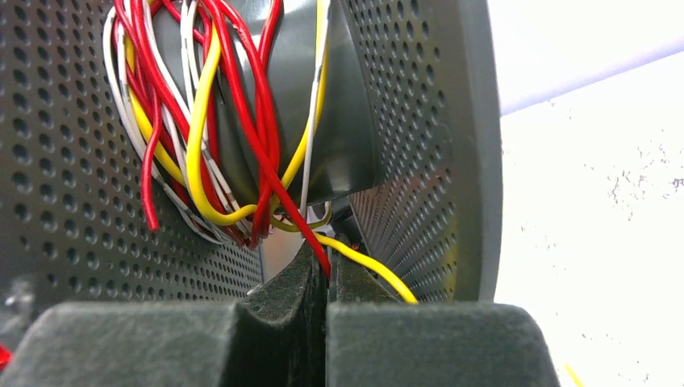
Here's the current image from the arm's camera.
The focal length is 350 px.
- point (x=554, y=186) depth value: 0.496 m.
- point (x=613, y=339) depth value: 0.317 m.
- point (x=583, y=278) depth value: 0.374 m.
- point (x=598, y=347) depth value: 0.317 m.
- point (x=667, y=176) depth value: 0.430 m.
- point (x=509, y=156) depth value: 0.593 m.
